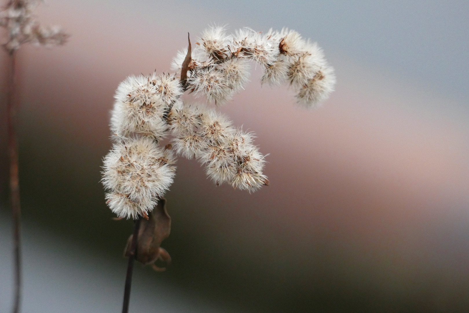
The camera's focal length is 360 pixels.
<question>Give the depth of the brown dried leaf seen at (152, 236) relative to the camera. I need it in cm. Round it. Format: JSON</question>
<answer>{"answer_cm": 8}</answer>
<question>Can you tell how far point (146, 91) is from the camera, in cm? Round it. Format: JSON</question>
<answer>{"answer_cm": 7}</answer>
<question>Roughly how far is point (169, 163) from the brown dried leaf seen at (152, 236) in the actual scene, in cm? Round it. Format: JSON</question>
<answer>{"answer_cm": 2}</answer>
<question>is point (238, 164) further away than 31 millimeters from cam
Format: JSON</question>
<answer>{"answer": true}</answer>
